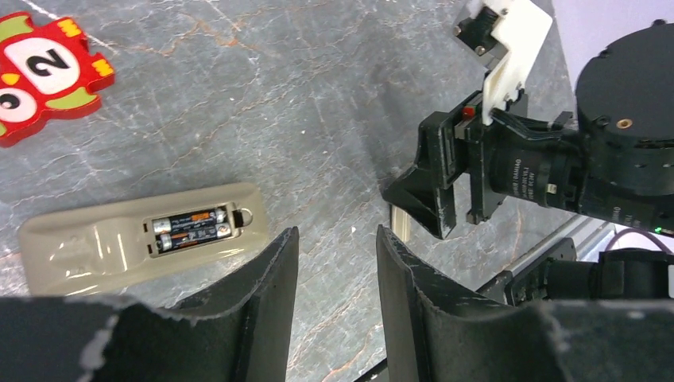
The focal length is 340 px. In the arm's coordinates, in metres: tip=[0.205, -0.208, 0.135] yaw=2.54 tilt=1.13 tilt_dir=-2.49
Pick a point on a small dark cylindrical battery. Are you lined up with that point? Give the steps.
Small dark cylindrical battery: at (197, 219)
Where the gripper would land, going straight down: (252, 240)
Offset right in the picture ≈ -0.036 m
Offset up in the picture ≈ 0.013 m
Picture right, in the arm's axes = (cos(yaw), sin(yaw)) = (cos(2.54), sin(2.54)) = (-0.824, 0.566)
Picture up, in the arm's axes = (-sin(yaw), cos(yaw)) = (-0.566, -0.824)
Move = offset right × picture right + offset up × picture up = -0.036 × (-0.824, 0.566) + 0.013 × (-0.566, -0.824) = (0.022, -0.031) m
Goal = tip + move = (0.205, -0.208) + (0.022, -0.031) = (0.227, -0.239) m
Distance to move = √(0.022² + (-0.031)²) = 0.038 m
Lined up (within 0.02 m)? 0.038 ≥ 0.02, so no
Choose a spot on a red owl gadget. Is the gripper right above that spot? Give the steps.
Red owl gadget: at (52, 76)
Where the gripper would land, going straight down: (252, 240)
Offset right in the picture ≈ -0.115 m
Offset up in the picture ≈ 0.087 m
Picture right, in the arm's axes = (cos(yaw), sin(yaw)) = (cos(2.54), sin(2.54)) = (-0.824, 0.566)
Picture up, in the arm's axes = (-sin(yaw), cos(yaw)) = (-0.566, -0.824)
Move = offset right × picture right + offset up × picture up = -0.115 × (-0.824, 0.566) + 0.087 × (-0.566, -0.824) = (0.046, -0.137) m
Goal = tip + move = (0.205, -0.208) + (0.046, -0.137) = (0.251, -0.345) m
Distance to move = √(0.046² + (-0.137)²) = 0.145 m
Lined up (within 0.02 m)? 0.145 ≥ 0.02, so no
